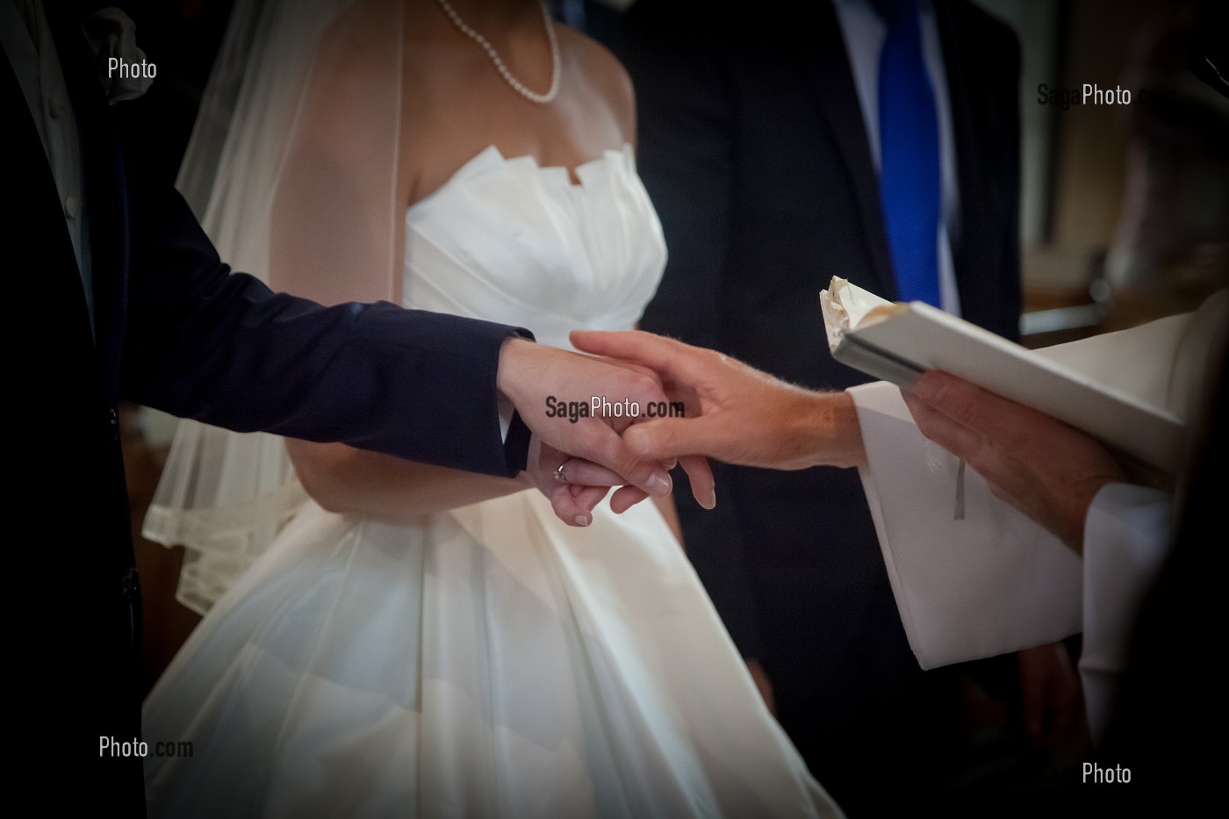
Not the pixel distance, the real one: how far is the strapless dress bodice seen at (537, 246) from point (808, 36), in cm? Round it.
Around 49 cm.
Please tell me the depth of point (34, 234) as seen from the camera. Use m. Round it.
Roughly 0.89 m.
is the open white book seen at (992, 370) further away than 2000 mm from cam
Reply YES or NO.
NO
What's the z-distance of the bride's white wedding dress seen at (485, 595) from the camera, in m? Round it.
I'd say 1.20 m.
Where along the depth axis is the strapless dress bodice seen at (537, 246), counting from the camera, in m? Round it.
I'd estimate 1.28 m.
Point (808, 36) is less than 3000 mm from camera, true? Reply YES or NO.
YES
